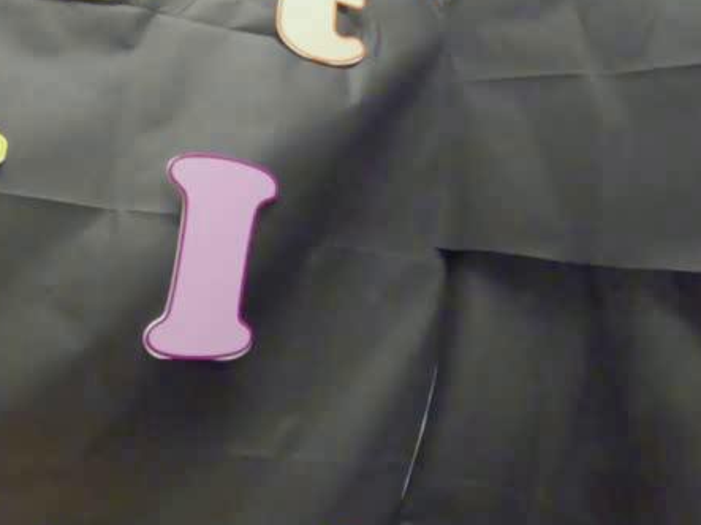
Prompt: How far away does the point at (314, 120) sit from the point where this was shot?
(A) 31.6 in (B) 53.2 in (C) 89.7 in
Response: (A) 31.6 in

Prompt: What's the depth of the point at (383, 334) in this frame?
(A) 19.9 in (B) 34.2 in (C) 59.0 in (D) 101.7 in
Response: (B) 34.2 in

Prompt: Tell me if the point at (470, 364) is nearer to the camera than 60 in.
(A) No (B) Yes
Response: (B) Yes

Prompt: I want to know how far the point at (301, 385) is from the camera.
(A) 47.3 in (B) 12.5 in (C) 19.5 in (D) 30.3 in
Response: (D) 30.3 in

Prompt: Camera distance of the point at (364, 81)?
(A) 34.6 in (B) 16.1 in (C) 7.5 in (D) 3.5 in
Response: (A) 34.6 in

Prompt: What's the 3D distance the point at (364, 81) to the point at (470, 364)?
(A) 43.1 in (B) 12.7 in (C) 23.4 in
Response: (C) 23.4 in

